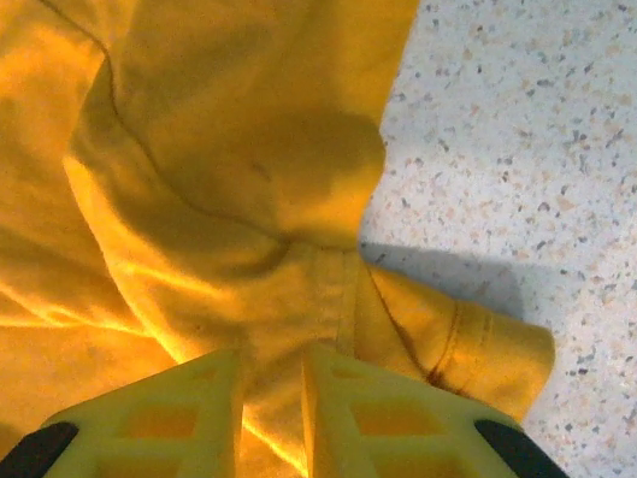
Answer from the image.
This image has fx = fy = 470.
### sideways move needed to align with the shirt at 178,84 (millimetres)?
left by 27 mm

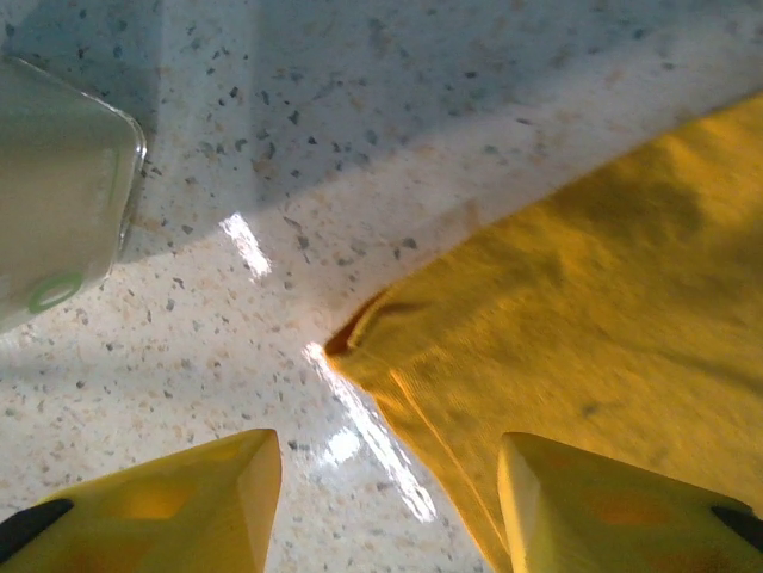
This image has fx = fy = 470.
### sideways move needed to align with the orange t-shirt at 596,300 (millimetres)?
right by 45 mm

